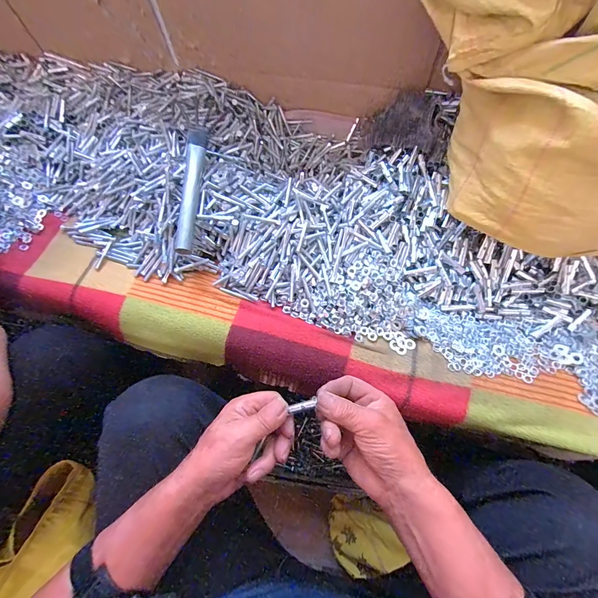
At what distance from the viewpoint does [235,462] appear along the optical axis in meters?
0.31

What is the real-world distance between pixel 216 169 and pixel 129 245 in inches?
7.78

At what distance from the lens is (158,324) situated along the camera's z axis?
18.99 inches

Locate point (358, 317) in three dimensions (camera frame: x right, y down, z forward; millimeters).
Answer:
(90, 28, 476)

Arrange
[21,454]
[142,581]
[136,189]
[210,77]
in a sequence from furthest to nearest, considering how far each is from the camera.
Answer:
[210,77], [136,189], [21,454], [142,581]

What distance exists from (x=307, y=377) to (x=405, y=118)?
17.73 inches

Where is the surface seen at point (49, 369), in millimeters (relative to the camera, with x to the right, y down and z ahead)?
(-337, 95, 423)

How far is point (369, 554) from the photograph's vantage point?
24.65 inches

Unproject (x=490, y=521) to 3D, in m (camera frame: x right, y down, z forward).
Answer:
(0.231, 0.268, 0.377)

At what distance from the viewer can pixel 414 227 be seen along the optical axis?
19.96 inches

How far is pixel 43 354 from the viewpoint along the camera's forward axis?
419mm

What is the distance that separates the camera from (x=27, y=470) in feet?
1.43

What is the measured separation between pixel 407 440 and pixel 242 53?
0.69 metres

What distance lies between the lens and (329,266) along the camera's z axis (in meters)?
0.49

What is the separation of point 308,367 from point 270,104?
525 mm

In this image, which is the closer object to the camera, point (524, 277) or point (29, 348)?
point (29, 348)

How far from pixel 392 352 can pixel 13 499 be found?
1.874 ft

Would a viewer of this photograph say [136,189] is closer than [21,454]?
No

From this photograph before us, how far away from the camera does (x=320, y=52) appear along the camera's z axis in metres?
0.55

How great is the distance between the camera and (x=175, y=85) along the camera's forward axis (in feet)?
2.00

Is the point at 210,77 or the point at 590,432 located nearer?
the point at 590,432

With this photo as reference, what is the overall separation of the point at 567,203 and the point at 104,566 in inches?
25.24

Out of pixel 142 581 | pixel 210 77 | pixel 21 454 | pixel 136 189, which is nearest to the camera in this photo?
pixel 142 581
